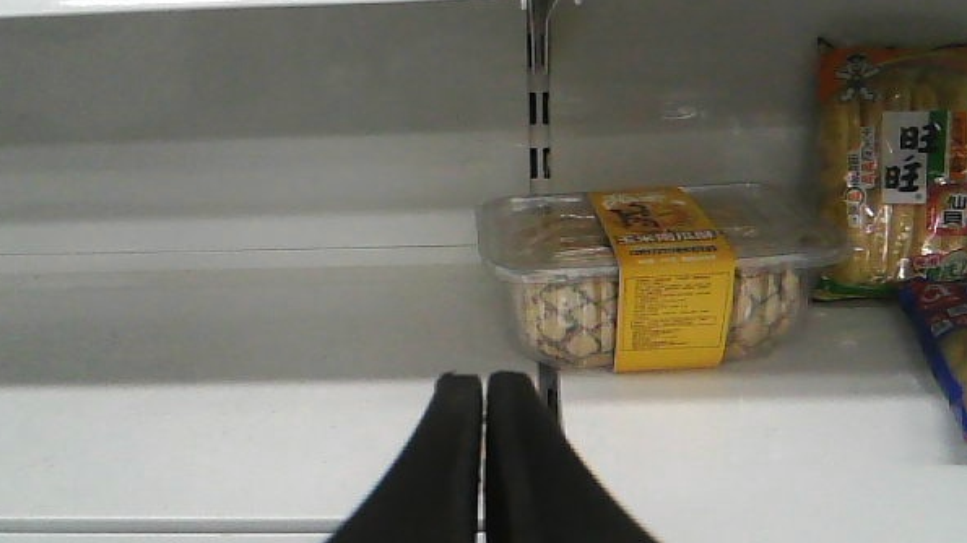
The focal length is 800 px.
Question: Going 90 cm along the direction the fingers point: short of the yellow label at [675, 260] still? Answer yes or no.
Answer: No.

Question: how much to nudge the hand left or right for the yellow label at [675, 260]
Tell me briefly.
Answer: It's 12.4 cm to the right.

